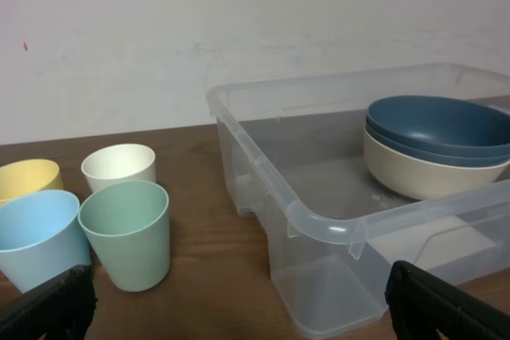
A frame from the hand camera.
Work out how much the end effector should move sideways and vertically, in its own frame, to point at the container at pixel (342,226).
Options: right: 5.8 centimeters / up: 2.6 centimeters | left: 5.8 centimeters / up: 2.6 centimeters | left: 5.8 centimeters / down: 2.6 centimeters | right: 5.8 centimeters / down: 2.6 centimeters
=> right: 5.8 centimeters / down: 2.6 centimeters
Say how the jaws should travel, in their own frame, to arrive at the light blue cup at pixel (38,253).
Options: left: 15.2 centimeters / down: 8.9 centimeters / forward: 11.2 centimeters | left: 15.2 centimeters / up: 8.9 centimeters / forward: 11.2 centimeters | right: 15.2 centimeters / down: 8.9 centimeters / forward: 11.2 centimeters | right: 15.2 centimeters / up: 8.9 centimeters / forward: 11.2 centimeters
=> left: 15.2 centimeters / down: 8.9 centimeters / forward: 11.2 centimeters
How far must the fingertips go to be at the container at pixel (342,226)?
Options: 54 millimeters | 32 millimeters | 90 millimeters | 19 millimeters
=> 90 millimeters
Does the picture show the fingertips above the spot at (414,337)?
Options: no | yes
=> yes
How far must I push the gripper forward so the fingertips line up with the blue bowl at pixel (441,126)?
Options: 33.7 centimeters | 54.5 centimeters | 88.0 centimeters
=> 33.7 centimeters
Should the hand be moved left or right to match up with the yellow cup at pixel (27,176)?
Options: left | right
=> left
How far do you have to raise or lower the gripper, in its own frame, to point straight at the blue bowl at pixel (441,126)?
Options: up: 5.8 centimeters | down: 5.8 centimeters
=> down: 5.8 centimeters
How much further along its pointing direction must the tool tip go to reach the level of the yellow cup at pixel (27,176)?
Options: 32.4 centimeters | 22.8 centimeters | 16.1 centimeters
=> 22.8 centimeters
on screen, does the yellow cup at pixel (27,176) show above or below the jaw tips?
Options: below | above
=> above
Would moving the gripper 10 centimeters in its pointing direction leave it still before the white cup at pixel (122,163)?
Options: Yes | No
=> Yes
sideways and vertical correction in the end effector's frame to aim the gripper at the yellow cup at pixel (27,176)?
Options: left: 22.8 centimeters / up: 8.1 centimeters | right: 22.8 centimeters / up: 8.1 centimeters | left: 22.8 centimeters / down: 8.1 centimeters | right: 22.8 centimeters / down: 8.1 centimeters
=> left: 22.8 centimeters / down: 8.1 centimeters
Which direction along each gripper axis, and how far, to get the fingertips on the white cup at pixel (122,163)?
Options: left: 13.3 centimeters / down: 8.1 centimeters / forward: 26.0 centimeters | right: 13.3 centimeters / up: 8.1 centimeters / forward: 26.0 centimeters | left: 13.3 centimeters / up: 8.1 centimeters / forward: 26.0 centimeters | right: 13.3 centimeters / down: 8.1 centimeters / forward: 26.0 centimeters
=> left: 13.3 centimeters / down: 8.1 centimeters / forward: 26.0 centimeters
